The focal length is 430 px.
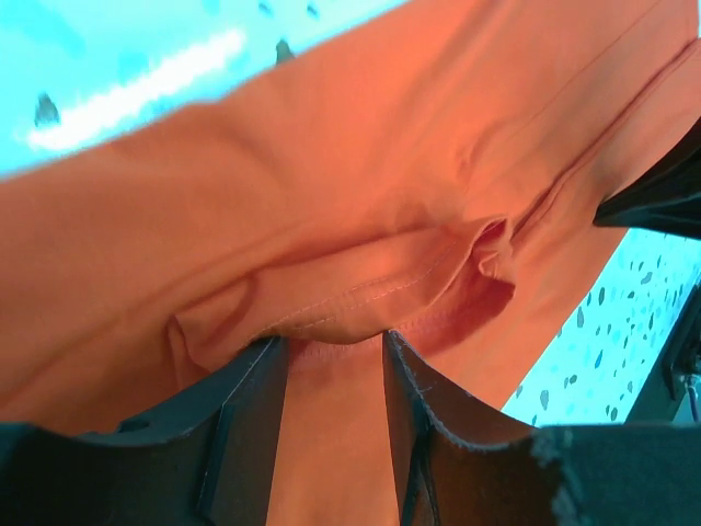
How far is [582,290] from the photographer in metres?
0.315

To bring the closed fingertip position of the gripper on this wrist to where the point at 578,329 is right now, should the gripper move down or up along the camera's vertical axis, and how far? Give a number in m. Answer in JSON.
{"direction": "down", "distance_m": 0.026}

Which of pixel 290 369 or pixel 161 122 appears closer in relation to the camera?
pixel 161 122

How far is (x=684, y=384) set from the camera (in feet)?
1.713

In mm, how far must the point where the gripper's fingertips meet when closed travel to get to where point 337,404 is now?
47

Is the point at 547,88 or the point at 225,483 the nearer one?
the point at 225,483

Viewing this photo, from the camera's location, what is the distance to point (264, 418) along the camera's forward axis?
105mm

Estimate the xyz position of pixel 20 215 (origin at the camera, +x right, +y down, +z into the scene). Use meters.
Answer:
(-0.087, -0.013, 0.109)

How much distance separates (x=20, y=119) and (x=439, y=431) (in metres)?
0.126

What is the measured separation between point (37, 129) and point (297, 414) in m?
0.127

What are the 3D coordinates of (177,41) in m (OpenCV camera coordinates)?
(-0.055, -0.069, 0.130)

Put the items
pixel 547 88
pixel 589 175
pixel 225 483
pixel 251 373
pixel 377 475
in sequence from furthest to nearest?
pixel 589 175
pixel 547 88
pixel 377 475
pixel 251 373
pixel 225 483

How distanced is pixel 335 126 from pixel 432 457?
0.438 ft

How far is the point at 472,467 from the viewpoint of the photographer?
0.046m

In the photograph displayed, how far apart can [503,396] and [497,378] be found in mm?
15

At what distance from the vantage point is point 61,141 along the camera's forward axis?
116mm

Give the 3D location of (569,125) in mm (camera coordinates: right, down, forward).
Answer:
(139, -93, 279)

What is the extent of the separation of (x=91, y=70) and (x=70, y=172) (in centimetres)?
2.9

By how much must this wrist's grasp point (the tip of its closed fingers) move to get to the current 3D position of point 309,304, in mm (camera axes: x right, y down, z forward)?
(-9, -11, 2)

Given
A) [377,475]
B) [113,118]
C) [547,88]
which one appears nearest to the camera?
[113,118]

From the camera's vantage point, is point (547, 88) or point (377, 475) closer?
point (377, 475)

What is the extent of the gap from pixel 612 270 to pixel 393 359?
0.332 meters

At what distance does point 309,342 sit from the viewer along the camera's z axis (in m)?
0.168

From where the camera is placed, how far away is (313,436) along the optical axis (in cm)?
17.7

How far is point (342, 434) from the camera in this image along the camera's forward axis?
0.607ft

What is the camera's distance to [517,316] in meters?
0.268

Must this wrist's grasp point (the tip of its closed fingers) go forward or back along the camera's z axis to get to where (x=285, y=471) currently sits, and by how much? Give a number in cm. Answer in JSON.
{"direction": "forward", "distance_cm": 2.4}
